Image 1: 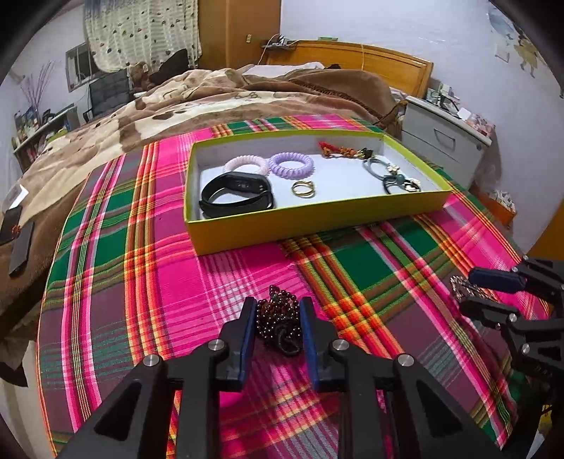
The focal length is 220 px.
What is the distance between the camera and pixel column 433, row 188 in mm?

220 millimeters

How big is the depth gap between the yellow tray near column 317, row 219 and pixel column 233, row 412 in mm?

73 millimeters

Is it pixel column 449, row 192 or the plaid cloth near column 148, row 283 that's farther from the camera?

pixel column 449, row 192

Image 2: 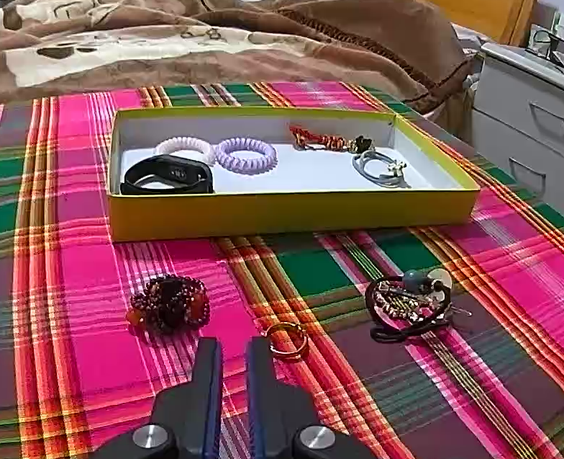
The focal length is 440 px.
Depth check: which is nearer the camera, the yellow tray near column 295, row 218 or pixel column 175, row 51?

the yellow tray near column 295, row 218

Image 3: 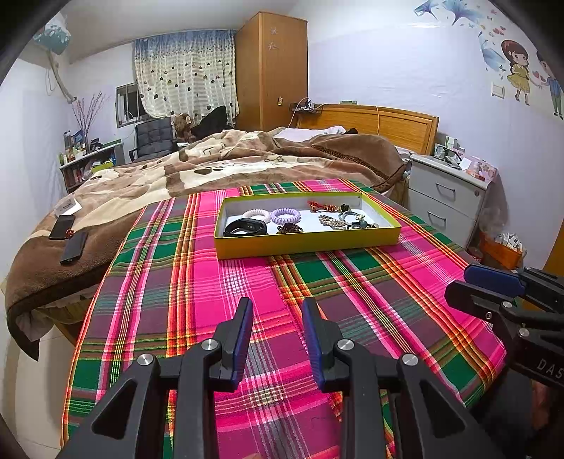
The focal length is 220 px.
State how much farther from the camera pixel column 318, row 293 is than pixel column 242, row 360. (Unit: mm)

157 millimeters

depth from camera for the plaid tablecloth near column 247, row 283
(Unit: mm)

251 millimeters

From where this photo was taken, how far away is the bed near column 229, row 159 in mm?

1132 millimeters

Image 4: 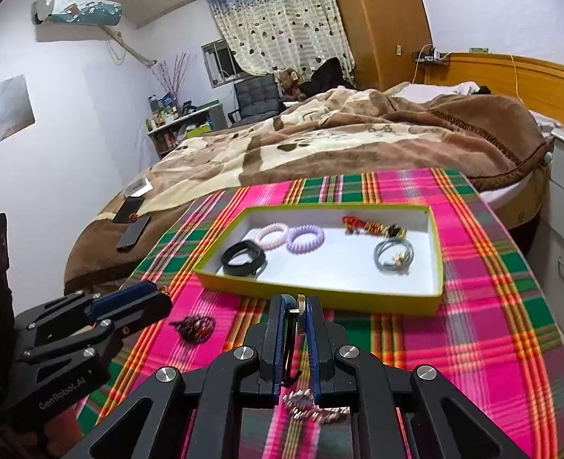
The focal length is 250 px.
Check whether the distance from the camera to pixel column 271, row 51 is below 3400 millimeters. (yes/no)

yes

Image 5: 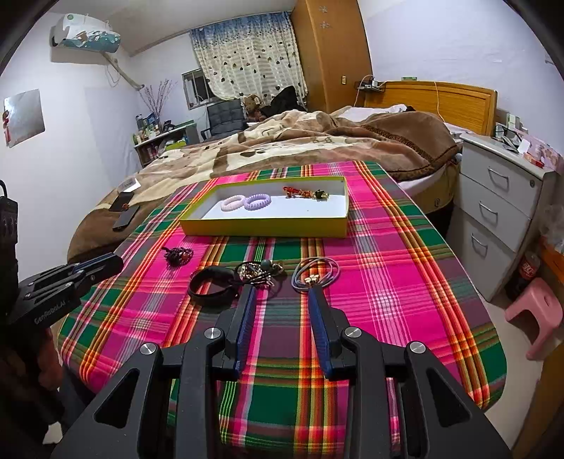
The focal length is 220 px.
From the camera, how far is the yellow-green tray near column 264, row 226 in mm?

313 millimeters

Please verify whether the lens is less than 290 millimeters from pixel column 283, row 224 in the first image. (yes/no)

yes

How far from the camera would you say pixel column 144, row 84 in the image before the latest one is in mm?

2141 millimeters

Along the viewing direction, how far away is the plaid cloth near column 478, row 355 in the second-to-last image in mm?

148 millimeters

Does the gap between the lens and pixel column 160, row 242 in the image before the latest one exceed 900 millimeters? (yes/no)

no

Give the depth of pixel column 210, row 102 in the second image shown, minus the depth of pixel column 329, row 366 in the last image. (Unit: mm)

422 millimeters

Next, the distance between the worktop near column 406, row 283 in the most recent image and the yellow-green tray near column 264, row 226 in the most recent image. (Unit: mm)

204 millimeters

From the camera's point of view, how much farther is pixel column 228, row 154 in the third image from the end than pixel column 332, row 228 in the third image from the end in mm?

776 millimeters

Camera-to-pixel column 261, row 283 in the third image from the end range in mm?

251 millimeters

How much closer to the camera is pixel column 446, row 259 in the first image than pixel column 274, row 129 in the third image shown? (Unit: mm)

1808 millimeters

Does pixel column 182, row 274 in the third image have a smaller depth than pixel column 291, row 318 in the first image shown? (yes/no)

no

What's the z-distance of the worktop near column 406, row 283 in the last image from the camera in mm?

211 millimeters

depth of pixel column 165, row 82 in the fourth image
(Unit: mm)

2299 millimeters

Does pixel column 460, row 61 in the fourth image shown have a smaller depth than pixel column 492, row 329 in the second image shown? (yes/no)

no

